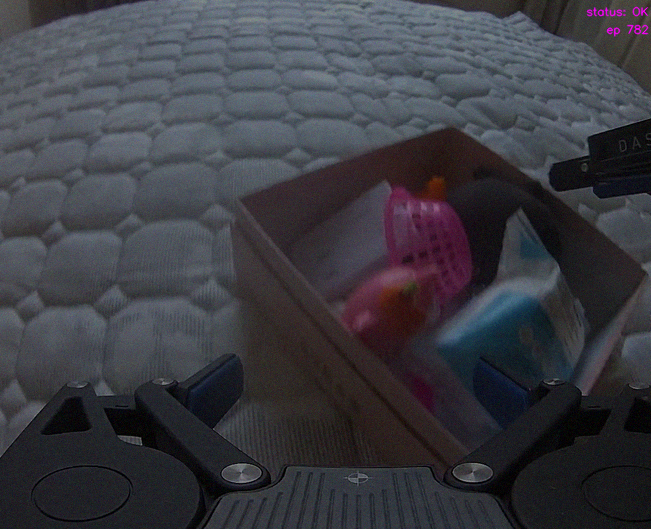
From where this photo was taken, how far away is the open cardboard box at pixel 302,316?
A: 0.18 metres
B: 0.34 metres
A
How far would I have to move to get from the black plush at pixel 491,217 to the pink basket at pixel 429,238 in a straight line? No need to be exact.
0.05 metres
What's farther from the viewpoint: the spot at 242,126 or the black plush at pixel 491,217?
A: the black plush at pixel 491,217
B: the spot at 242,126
B
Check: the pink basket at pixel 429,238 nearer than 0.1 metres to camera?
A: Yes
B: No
B
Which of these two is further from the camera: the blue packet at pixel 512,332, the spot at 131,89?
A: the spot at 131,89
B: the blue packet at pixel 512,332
A
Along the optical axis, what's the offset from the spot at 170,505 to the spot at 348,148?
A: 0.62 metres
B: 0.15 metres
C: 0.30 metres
C
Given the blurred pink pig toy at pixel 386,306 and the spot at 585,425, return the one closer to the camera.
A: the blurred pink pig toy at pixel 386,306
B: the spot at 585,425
B
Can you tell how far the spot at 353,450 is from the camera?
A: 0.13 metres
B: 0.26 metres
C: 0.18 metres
C
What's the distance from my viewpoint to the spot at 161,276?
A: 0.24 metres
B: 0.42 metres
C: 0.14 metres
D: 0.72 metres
A
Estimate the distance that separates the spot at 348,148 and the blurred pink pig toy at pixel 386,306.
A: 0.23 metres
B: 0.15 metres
A
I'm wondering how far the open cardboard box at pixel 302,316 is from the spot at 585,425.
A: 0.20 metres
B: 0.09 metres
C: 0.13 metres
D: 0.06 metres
C
